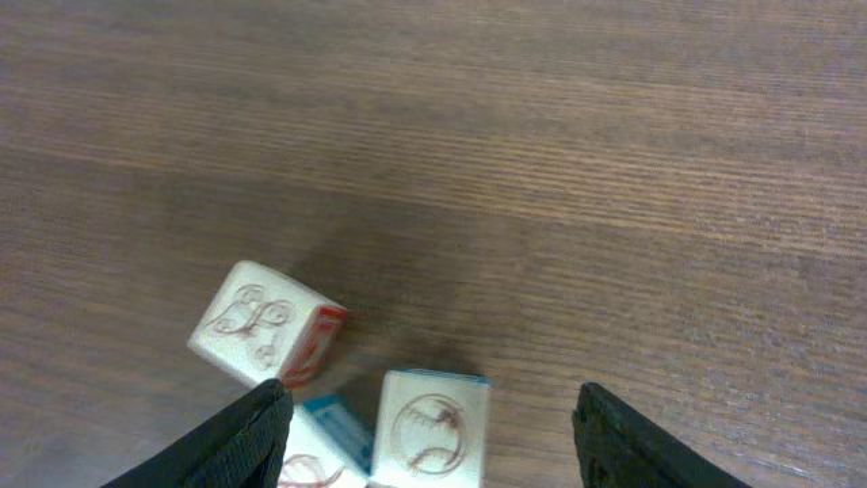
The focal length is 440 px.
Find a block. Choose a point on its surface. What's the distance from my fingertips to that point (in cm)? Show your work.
Where the fingertips would meet: at (428, 404), depth ~ 9.5 cm
Block: at (268, 326), depth ~ 13.3 cm
Ahead = object depth - fingertip depth = 13.3 - 9.5 = 3.8 cm
Right of the fingertips ~ -4.9 cm
Down from the fingertips ~ -0.9 cm
Total distance = sqrt(ahead**2 + right**2 + down**2) = sqrt(3.8**2 + (-4.9)**2 + (-0.9)**2) = 6.3 cm
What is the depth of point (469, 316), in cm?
15.8
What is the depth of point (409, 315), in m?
0.161
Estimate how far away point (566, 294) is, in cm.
15.6
